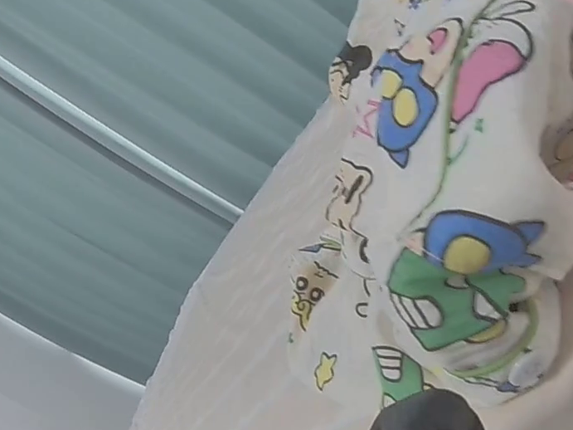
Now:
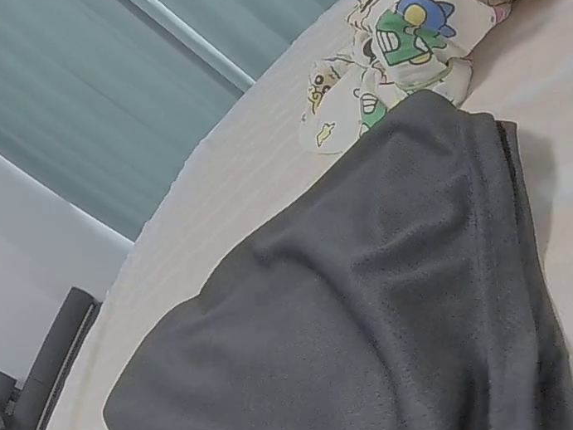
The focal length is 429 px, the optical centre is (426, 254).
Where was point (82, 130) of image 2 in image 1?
[74, 280]
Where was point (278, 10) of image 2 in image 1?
[252, 133]
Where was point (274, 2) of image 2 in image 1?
[246, 125]
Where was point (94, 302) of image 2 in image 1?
out of view
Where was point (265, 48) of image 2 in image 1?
[246, 173]
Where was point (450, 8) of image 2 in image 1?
[537, 229]
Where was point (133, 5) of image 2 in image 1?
[104, 148]
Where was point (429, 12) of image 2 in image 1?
[494, 244]
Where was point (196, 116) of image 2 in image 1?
[188, 253]
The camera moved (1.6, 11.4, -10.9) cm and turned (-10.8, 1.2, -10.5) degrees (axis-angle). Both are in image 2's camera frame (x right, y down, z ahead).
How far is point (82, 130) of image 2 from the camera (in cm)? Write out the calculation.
Same point in image 1: (74, 280)
Lens distortion: too large to triangulate
Estimated depth ≈ 182.7 cm
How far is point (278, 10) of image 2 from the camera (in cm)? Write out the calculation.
Same point in image 1: (252, 133)
Lens distortion: too large to triangulate
Estimated depth ≈ 146.8 cm
